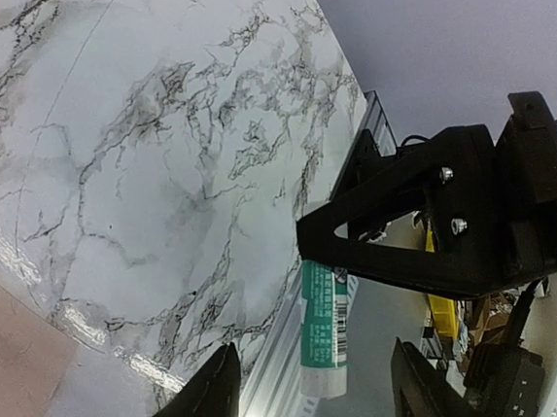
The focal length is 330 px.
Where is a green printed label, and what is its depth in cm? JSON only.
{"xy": [325, 290], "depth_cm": 12.4}
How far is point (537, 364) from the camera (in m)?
0.096
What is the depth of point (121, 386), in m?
0.156
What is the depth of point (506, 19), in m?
0.425
